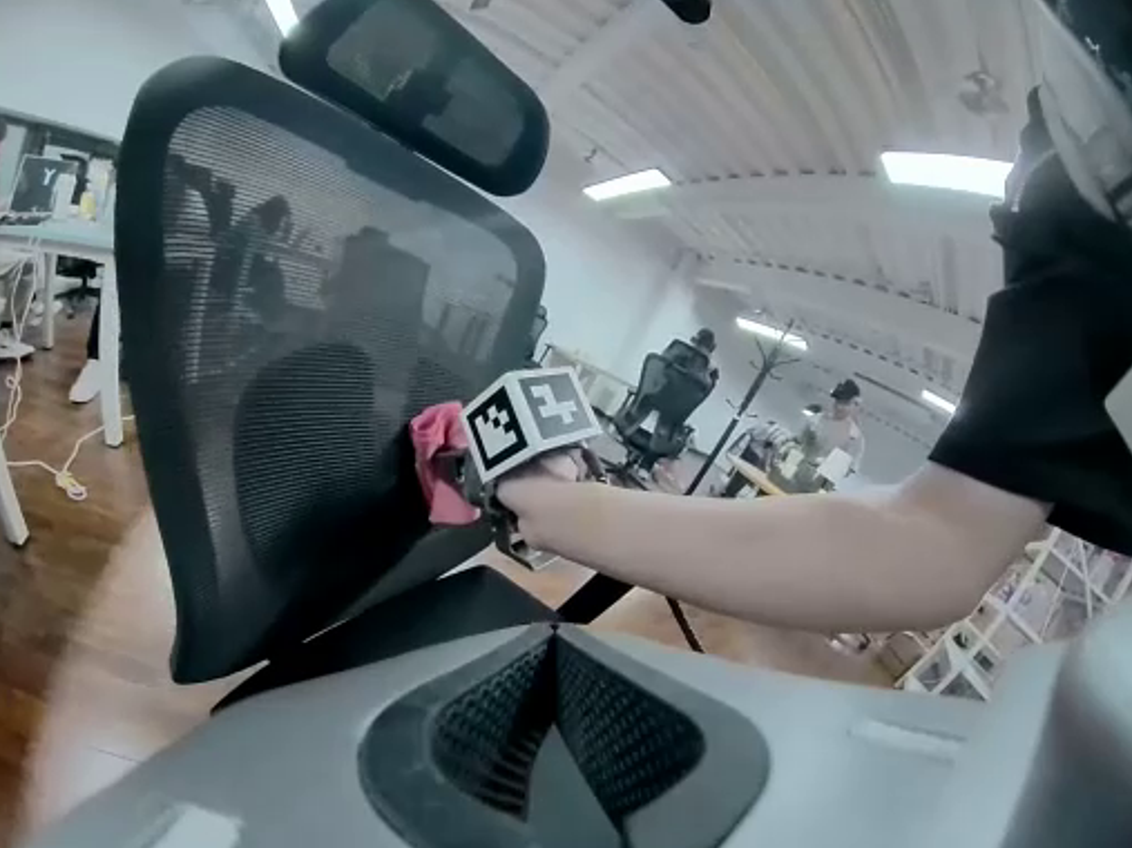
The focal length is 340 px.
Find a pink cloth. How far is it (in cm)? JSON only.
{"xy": [440, 438], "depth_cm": 35.0}
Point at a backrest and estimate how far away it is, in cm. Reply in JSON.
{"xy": [315, 286], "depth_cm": 22.2}
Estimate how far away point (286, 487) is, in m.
0.237
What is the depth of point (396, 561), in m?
0.378
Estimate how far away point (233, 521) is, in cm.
20.2
